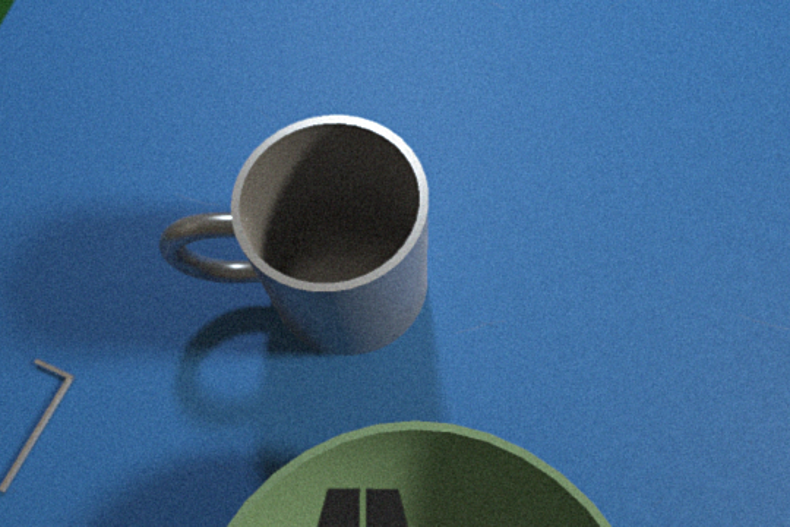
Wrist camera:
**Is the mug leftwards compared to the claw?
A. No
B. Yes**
B. Yes

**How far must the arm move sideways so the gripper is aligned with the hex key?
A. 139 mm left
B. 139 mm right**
A. 139 mm left

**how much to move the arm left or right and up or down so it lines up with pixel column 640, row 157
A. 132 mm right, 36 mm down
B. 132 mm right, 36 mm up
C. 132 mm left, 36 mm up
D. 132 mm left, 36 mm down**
B. 132 mm right, 36 mm up

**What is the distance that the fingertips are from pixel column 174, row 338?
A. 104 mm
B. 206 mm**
B. 206 mm

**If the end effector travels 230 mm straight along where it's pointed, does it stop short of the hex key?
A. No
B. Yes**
A. No

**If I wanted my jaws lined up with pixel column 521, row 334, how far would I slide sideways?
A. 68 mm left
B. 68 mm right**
B. 68 mm right

